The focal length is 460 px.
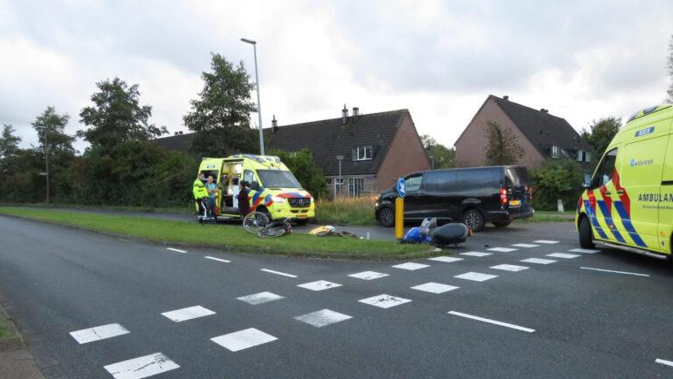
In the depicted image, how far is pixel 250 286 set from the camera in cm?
675

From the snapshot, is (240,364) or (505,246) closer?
(240,364)

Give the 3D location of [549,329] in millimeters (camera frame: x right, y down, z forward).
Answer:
(2132, 1398, 4597)

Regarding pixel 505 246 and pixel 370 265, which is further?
pixel 505 246

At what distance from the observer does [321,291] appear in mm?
6384

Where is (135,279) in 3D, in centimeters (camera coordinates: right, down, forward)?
(-323, 145, 736)

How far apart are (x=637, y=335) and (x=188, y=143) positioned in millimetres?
26194

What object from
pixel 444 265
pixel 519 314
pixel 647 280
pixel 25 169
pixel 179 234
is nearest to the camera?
pixel 519 314

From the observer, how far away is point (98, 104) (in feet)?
124

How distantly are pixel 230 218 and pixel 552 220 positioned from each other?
13303 millimetres

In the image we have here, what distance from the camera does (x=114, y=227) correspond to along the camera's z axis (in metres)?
15.3

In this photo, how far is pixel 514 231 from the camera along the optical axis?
14.0m

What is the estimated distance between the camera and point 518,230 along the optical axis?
14195mm

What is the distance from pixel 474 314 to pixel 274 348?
233cm

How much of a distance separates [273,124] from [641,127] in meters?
45.6

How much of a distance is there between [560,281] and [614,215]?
2.67 metres

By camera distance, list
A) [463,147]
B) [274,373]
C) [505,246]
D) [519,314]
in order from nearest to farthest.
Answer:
[274,373] → [519,314] → [505,246] → [463,147]

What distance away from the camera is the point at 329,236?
11938mm

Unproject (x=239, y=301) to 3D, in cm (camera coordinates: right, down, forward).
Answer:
(-125, 144, 588)

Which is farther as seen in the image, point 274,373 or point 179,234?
point 179,234

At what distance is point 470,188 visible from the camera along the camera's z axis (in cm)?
1383

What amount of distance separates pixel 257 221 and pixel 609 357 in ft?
33.7

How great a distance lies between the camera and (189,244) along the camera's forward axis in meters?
11.2
